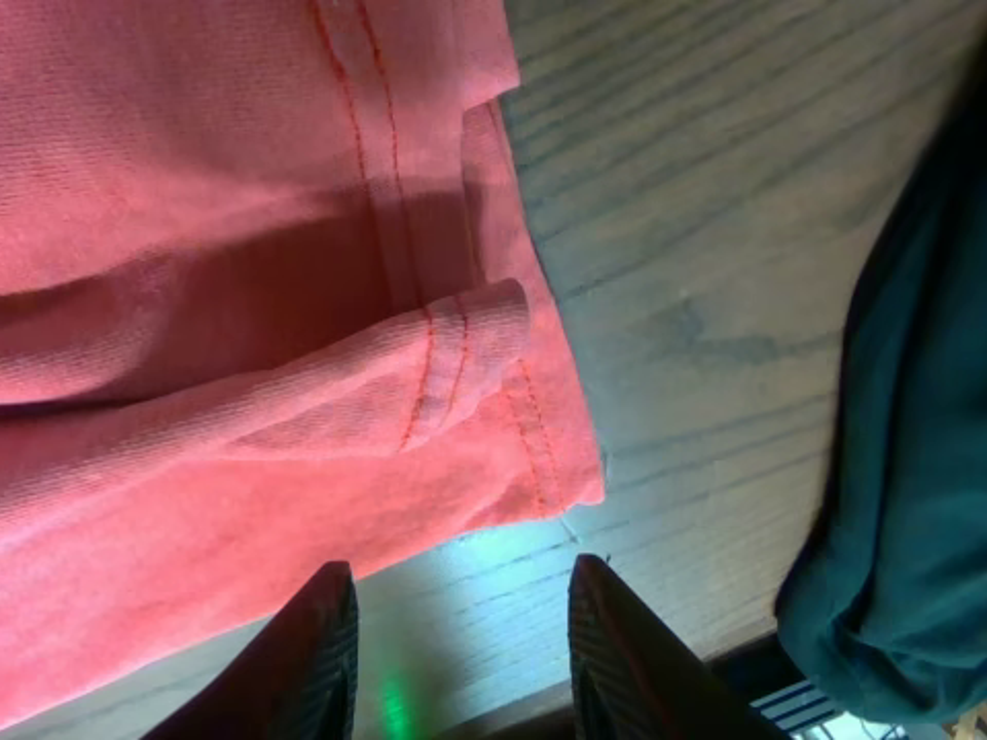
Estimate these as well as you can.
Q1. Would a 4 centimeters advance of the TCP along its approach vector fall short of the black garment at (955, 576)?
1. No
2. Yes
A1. 2.

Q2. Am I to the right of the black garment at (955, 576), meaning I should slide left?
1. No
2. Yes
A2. 1.

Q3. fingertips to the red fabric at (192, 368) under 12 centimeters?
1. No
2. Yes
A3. 2.

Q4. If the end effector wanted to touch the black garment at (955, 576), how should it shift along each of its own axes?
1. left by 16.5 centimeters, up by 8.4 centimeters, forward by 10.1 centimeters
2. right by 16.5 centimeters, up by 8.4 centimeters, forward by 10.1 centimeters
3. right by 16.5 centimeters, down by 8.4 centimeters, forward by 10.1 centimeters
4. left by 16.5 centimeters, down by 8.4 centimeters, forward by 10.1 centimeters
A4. 3.

